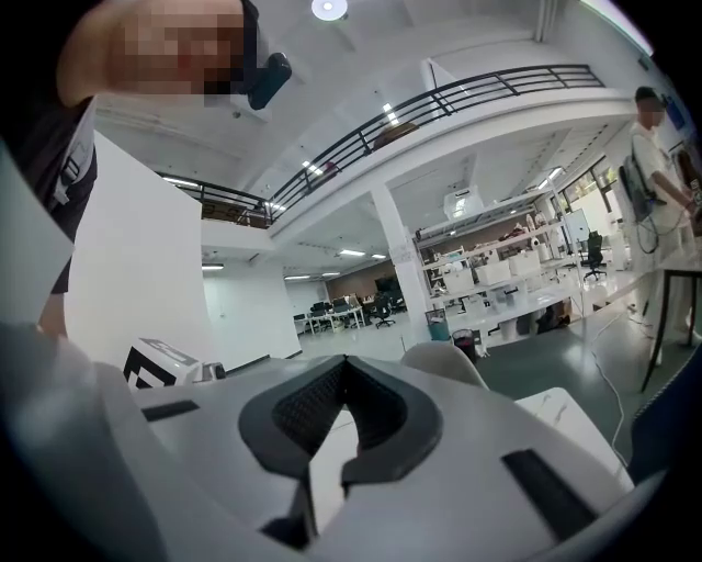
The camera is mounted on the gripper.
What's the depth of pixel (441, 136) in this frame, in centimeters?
Around 153.9 cm.
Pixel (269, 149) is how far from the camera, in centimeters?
Close to 333.7 cm.
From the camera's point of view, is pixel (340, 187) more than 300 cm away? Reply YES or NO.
NO.
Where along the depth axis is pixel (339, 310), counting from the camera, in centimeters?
It's roughly 594.3 cm from the lens.
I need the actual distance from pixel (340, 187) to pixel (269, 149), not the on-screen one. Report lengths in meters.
Looks like 2.884 m.
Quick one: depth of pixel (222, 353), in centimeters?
Around 286.1 cm.
